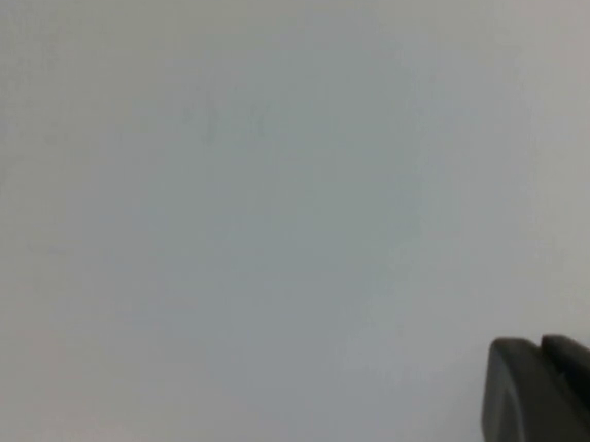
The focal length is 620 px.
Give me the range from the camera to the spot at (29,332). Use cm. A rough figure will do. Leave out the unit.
58

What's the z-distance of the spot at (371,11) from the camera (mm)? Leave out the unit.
532

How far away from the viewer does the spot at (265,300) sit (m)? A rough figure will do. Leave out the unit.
0.58

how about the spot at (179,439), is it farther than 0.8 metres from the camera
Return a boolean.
false

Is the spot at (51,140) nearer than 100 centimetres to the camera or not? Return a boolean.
true

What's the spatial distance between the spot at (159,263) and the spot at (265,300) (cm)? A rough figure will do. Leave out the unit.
10

